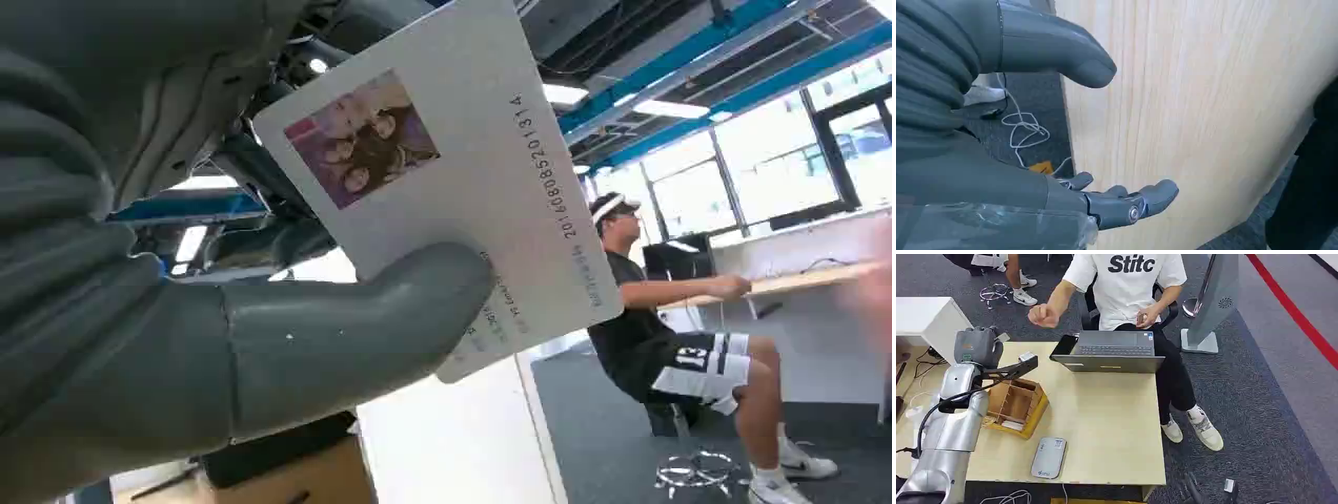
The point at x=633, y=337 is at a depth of 186 cm.
